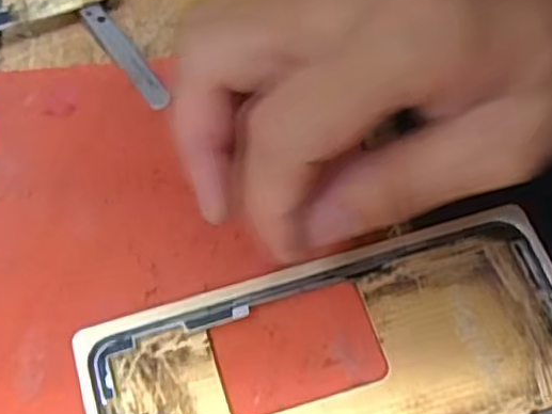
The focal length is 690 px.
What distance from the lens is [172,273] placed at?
9.54 inches

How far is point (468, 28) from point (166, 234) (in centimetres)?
12.9

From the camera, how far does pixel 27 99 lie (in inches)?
11.04

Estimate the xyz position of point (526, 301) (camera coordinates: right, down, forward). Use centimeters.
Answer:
(8.6, 3.3, 23.6)

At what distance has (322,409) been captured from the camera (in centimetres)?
21.9

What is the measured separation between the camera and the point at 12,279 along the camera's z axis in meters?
0.24

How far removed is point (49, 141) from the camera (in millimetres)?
270

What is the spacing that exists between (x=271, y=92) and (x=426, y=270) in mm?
99

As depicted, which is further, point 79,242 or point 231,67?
point 79,242

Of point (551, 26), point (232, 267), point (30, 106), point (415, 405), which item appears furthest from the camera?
point (30, 106)

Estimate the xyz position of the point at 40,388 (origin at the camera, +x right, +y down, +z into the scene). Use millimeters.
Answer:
(-79, 61, 222)

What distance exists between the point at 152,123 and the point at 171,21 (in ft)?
0.19

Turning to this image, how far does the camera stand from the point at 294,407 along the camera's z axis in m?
0.22

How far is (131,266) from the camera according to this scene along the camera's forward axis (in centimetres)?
24.4

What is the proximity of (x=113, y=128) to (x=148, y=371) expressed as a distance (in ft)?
0.33

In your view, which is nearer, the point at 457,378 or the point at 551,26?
the point at 551,26

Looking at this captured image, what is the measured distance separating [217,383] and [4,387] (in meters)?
0.07

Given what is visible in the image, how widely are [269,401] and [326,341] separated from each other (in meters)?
0.03

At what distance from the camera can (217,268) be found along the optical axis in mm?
243

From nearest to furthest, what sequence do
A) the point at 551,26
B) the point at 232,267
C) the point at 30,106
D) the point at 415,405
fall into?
1. the point at 551,26
2. the point at 415,405
3. the point at 232,267
4. the point at 30,106

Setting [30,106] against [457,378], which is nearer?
[457,378]

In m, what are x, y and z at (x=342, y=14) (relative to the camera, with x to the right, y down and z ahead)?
(0.017, -0.049, 0.182)

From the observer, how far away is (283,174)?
0.18 m
